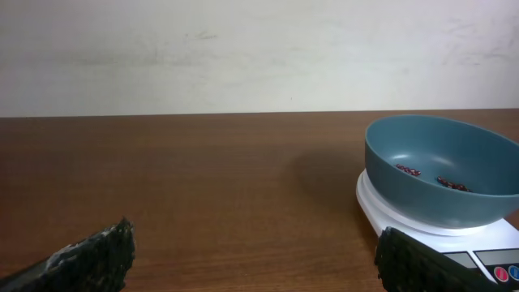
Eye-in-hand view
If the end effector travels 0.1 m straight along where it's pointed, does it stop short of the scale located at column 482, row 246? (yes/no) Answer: yes
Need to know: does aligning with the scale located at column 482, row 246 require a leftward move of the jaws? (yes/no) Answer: no
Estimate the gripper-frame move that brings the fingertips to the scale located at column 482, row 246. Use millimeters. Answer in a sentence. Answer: Measured from the fingertips in the gripper's frame, the scale located at column 482, row 246 lies 233 mm right, 143 mm down and 129 mm forward.
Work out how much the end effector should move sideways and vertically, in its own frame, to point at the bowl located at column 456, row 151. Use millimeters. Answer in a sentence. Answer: To center the bowl located at column 456, row 151 on the tool axis, the gripper moves 264 mm right and 87 mm down.
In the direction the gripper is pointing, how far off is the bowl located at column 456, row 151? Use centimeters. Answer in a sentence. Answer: The bowl located at column 456, row 151 lies ahead of the gripper tips, along the gripper axis, by 24.1 cm.
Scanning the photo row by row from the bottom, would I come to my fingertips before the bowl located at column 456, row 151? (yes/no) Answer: Yes.
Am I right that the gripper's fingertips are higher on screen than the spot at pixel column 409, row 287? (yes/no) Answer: Yes.
